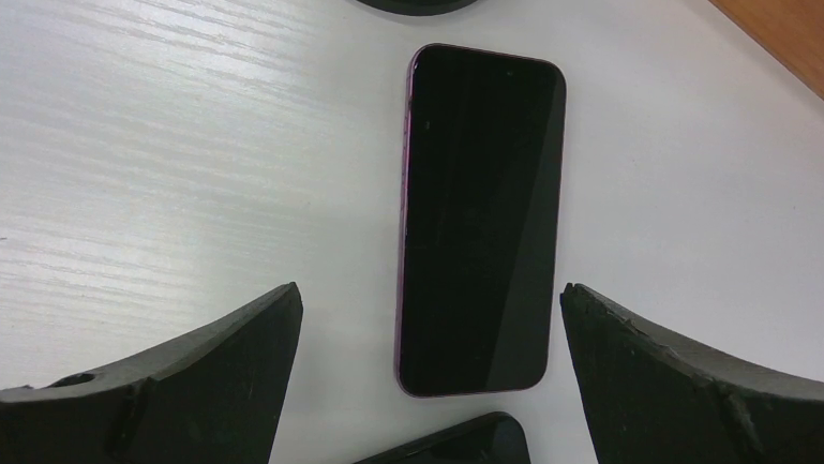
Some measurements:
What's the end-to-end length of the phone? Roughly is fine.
146 millimetres
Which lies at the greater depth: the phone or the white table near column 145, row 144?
the phone
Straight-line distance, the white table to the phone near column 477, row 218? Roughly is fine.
128 millimetres
